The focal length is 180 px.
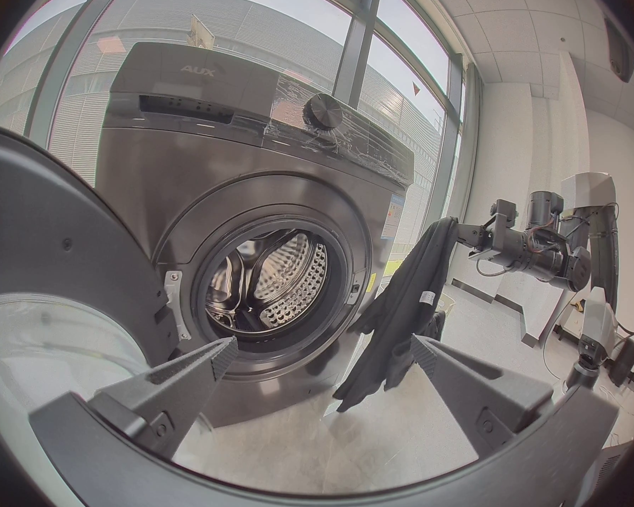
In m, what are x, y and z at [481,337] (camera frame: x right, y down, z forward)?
(1.263, 0.666, 1.048)

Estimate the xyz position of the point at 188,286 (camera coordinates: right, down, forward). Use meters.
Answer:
(-0.196, 0.052, 0.246)

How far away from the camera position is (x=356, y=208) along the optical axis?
0.36m

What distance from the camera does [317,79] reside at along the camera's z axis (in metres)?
0.78

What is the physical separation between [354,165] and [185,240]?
0.993 feet

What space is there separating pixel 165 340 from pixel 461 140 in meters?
2.73

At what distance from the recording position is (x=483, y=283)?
174.2 centimetres

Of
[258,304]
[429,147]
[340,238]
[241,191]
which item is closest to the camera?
[241,191]

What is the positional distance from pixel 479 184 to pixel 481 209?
0.29 metres

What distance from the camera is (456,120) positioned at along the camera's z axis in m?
1.51

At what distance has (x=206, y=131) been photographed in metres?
0.18

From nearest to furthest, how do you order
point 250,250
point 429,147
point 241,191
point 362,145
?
1. point 241,191
2. point 362,145
3. point 250,250
4. point 429,147

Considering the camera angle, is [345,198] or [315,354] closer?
[345,198]

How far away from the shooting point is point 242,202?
247mm

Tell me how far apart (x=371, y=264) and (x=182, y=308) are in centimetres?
41.1

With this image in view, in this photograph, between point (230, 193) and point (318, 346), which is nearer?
point (230, 193)

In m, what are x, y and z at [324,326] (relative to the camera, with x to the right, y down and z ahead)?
(0.017, 0.185, 0.449)

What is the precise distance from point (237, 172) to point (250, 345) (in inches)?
14.38

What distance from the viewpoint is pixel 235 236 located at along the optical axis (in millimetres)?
258

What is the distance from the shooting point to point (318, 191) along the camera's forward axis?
0.30 metres

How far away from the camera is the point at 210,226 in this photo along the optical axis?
0.23m

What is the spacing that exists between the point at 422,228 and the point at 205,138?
2.11 metres

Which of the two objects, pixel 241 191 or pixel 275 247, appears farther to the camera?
pixel 275 247
